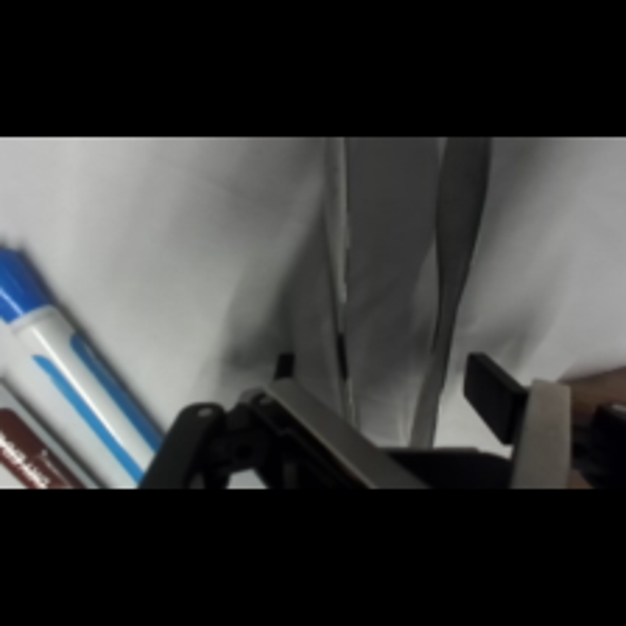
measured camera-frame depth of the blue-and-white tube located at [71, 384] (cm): 13.6
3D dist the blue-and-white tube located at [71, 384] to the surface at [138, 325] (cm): 3.4
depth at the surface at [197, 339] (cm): 15.3
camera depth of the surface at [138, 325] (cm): 14.9
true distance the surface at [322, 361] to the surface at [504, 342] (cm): 9.4
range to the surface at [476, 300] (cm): 16.6
